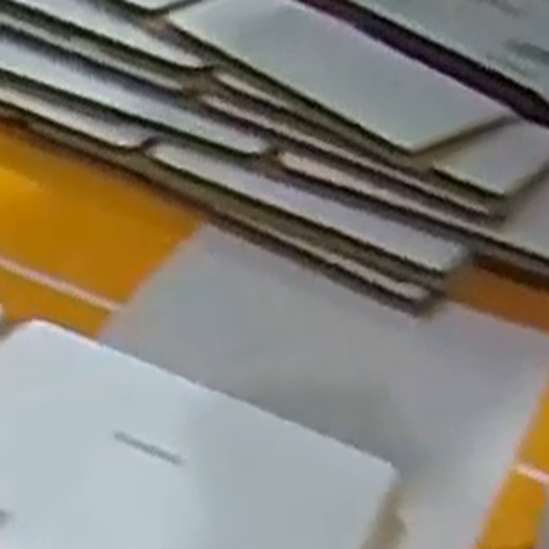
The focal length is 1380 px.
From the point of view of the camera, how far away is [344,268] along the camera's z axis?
3.313 ft

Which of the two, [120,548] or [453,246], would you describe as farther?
[453,246]

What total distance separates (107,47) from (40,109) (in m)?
0.07

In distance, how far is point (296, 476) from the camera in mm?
724

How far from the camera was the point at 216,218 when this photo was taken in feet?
3.37

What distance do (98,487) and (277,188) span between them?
382mm

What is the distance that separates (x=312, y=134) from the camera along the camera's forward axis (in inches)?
40.28

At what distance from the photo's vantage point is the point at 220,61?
3.470 ft

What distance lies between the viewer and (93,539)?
66.5 cm

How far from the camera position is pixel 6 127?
108.7cm

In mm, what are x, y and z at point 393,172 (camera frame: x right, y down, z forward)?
(82, -71, 991)

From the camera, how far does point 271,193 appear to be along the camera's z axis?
1.03 meters

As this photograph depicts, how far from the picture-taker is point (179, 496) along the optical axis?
0.70m

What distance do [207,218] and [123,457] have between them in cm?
33.3

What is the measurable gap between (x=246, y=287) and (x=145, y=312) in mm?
72

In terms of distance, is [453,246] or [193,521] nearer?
[193,521]

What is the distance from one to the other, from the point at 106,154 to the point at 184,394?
0.34 meters

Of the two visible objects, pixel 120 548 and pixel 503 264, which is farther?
pixel 503 264

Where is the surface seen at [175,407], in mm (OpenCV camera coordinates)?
(-54, 73, 760)

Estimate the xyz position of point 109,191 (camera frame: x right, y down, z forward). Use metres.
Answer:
(-0.124, -0.062, 1.046)

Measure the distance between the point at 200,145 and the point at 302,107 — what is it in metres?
0.08
